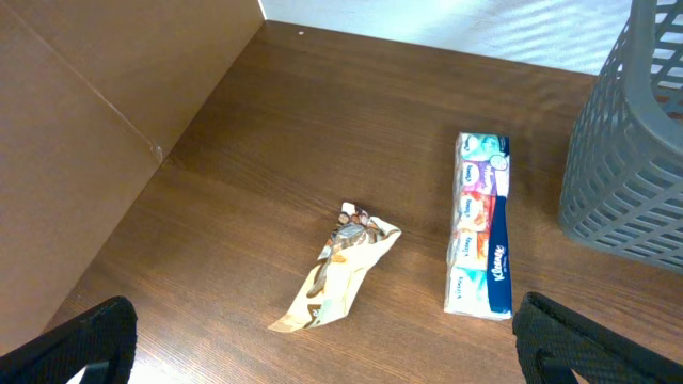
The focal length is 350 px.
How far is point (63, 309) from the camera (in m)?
0.553
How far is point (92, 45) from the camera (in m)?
0.482
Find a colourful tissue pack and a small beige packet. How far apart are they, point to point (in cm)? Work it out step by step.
Colourful tissue pack: at (477, 282), depth ≈ 43.1 cm
Small beige packet: at (364, 236), depth ≈ 48.1 cm
Difference across the image ≈ 14.8 cm
Depth difference = 48.1 - 43.1 = 5.0 cm
Straight-line distance = √(difference across the image² + depth difference²) = √(14.8² + 5.0²) = 15.6 cm
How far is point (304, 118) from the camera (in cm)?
66.7
